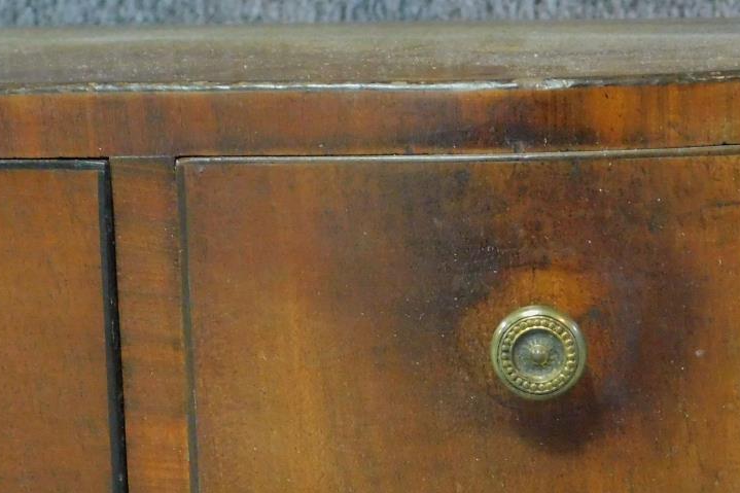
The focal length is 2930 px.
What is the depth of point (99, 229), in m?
0.50
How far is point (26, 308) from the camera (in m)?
0.51
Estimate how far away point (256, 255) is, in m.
0.50
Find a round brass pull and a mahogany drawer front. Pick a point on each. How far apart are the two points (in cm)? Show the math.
Round brass pull: pixel (537, 352), depth ≈ 49.3 cm
Mahogany drawer front: pixel (429, 298), depth ≈ 49.5 cm
Offset across the image ≈ 2.0 cm
Depth offset = 49.5 - 49.3 = 0.2 cm
Total distance = sqrt(offset across the image^2 + depth offset^2) = sqrt(2.0^2 + 0.2^2) = 2.0 cm
